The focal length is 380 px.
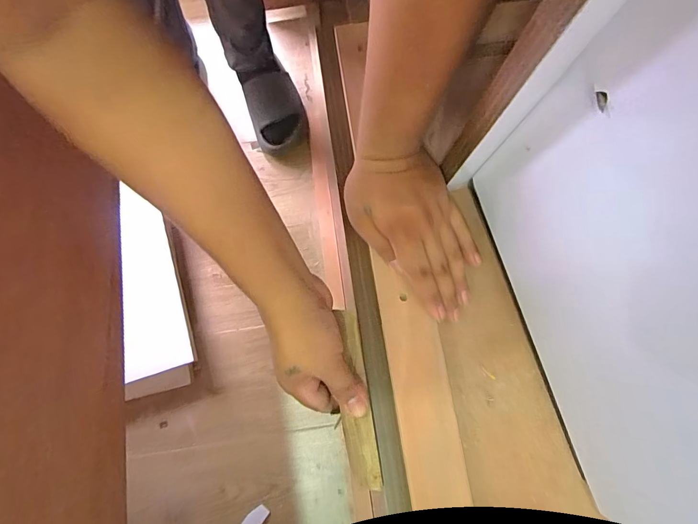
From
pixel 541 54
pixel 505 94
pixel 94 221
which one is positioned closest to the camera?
pixel 541 54

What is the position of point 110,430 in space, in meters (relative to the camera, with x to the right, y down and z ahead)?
(-0.221, 0.156, 0.354)

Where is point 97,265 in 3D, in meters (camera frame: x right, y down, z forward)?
(-0.244, 0.003, 0.373)

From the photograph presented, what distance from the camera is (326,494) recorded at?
689mm

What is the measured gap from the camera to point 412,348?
13.53 inches

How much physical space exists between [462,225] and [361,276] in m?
0.108

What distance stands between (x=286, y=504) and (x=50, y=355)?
1.784 feet

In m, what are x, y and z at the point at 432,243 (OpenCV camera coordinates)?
(0.072, -0.016, 0.332)

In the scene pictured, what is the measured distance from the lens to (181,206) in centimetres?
27.4

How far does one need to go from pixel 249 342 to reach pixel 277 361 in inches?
18.71

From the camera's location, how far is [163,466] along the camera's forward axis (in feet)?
2.277

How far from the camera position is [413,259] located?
0.327 meters

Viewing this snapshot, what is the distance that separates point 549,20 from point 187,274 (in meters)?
0.745

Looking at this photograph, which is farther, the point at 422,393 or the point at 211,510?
the point at 211,510

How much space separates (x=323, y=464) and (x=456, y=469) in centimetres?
46.2

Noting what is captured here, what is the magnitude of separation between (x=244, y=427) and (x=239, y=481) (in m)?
0.091

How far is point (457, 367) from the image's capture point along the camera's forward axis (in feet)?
1.161

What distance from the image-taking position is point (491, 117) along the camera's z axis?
24.8cm

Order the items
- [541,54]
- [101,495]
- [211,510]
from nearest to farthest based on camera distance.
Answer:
[541,54] < [101,495] < [211,510]

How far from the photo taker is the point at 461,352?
0.356m

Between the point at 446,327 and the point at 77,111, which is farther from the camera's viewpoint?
the point at 446,327

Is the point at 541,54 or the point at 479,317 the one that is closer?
the point at 541,54

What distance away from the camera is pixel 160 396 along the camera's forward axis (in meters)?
0.718
